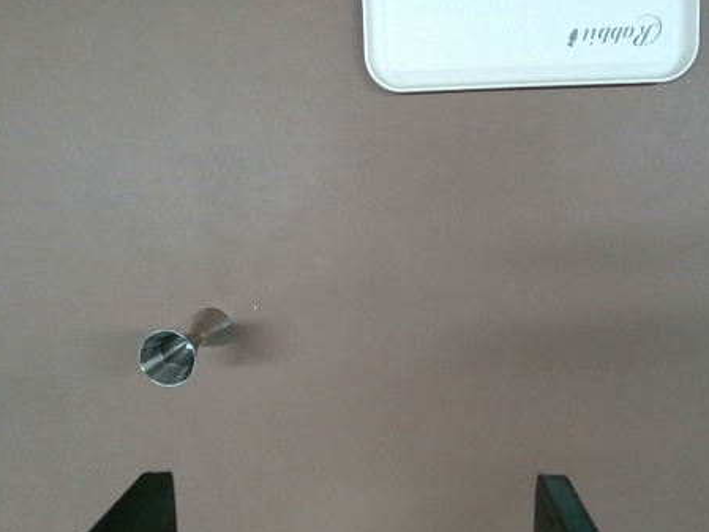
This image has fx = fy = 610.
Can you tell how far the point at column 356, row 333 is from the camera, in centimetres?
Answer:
It's 61.3 cm away.
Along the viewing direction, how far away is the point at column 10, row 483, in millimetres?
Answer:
About 661 mm from the camera.
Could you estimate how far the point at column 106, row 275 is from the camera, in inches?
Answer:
The depth is 24.7 in.
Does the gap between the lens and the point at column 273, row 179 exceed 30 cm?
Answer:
Yes.
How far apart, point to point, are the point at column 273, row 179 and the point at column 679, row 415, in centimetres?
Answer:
About 47.0 cm apart.
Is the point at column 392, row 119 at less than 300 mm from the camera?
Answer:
No.
